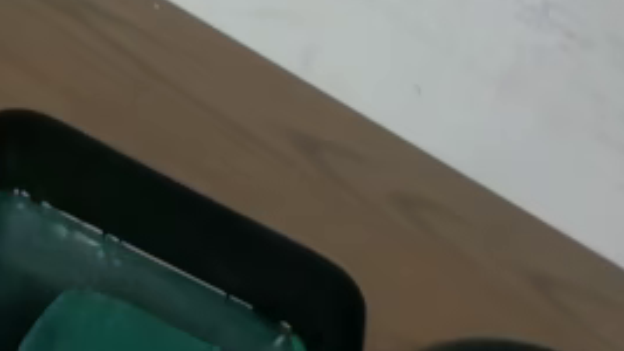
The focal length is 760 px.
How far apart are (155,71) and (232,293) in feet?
0.644

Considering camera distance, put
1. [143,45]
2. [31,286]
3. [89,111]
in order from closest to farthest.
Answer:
[31,286] < [89,111] < [143,45]

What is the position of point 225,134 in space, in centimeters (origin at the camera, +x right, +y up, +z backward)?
(-5.7, 2.7, -49.4)

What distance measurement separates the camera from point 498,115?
597 mm

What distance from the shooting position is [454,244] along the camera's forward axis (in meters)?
0.530

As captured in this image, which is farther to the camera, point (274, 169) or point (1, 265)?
point (274, 169)

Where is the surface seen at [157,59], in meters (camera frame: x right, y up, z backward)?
(-0.108, 0.081, -0.526)

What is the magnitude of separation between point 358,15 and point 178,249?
0.917 ft

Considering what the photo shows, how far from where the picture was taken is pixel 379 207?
520mm

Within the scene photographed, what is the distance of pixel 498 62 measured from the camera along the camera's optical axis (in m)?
0.576

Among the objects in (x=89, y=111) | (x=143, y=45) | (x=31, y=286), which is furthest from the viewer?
(x=143, y=45)

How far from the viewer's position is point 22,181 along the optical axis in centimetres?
36.5

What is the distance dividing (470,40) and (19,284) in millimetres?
380

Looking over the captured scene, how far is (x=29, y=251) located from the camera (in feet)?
1.110

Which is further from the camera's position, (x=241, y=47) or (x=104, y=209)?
(x=241, y=47)

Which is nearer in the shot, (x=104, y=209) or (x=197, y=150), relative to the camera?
(x=104, y=209)

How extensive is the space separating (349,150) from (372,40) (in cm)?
9.2

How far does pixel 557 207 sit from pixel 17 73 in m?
0.428

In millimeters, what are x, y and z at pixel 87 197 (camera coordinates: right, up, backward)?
(-109, -11, -367)

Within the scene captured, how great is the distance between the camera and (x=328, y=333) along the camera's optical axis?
1.227ft

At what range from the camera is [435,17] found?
569mm

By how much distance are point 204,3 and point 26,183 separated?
282 mm

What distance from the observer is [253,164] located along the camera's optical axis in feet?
1.573
